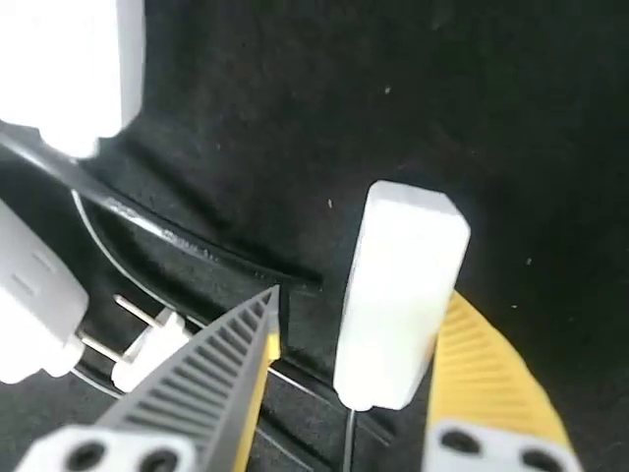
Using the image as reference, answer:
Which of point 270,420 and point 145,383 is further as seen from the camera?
point 270,420

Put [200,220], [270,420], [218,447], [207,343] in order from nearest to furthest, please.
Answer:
[218,447] → [207,343] → [200,220] → [270,420]

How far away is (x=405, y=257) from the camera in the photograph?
9.9cm

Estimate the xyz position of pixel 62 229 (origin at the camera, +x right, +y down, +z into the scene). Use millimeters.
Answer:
(-66, 0, 123)

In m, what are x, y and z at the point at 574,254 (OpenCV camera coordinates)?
(0.074, 0.007, 0.123)

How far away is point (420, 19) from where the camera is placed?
3.97 inches

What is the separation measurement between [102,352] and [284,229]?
65 mm

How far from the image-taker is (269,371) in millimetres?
140

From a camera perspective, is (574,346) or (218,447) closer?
(218,447)

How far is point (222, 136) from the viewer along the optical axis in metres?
0.112

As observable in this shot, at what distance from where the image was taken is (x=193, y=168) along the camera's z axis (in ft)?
0.378

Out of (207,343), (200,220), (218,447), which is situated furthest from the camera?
(200,220)

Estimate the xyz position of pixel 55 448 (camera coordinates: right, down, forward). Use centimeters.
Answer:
(-3.9, 3.4, 7.0)

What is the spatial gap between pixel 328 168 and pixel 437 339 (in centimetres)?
4.9

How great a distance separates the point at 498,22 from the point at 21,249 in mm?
124

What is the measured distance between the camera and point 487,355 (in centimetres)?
9.5

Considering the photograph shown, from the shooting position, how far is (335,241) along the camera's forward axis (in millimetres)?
123

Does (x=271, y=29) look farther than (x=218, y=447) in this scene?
Yes

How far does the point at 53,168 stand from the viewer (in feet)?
0.375

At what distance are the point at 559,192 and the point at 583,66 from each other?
3.1cm

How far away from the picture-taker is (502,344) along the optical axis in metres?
0.097

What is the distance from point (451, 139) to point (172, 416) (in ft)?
0.288

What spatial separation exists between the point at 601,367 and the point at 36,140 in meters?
0.172
